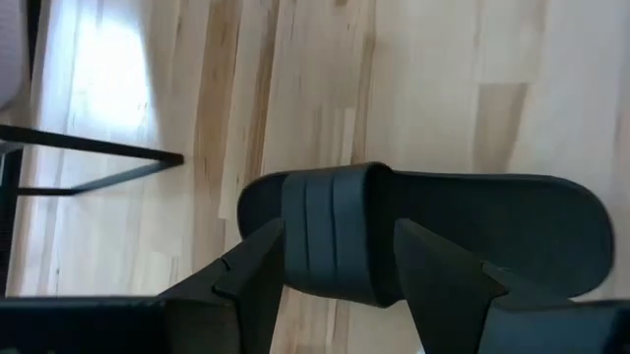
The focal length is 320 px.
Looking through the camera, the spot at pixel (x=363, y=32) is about 27.8 cm away.
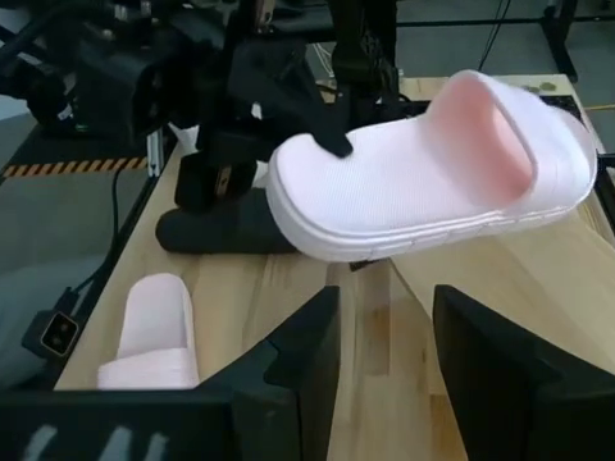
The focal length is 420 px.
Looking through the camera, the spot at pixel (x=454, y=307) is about 8.6 cm away.
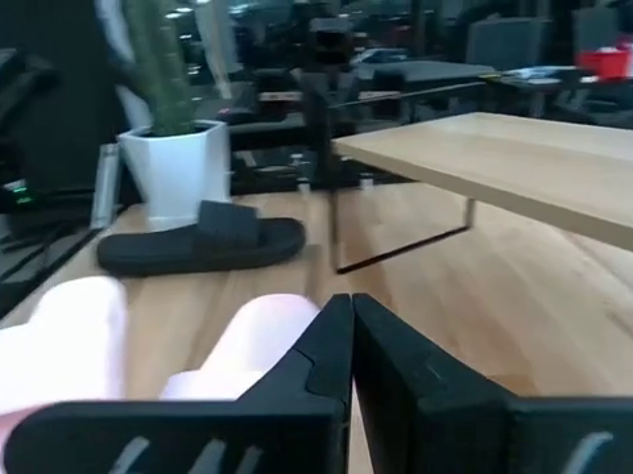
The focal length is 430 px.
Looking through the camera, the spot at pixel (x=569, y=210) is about 22.3 cm away.
